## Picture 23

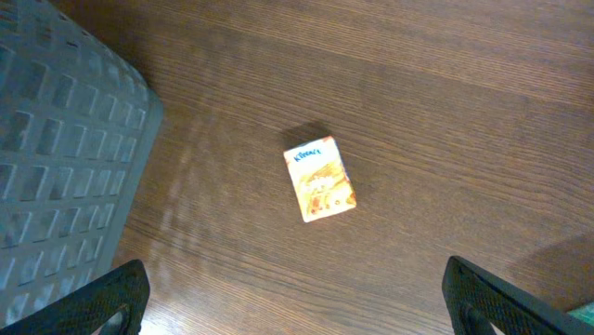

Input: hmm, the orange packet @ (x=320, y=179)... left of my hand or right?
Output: right
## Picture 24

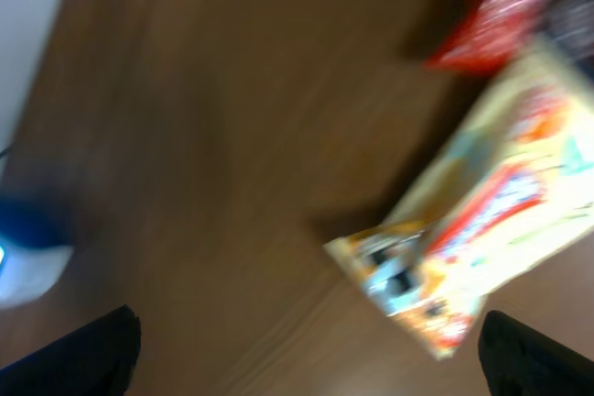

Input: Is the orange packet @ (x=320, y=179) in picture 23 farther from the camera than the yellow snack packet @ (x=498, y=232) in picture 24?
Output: yes
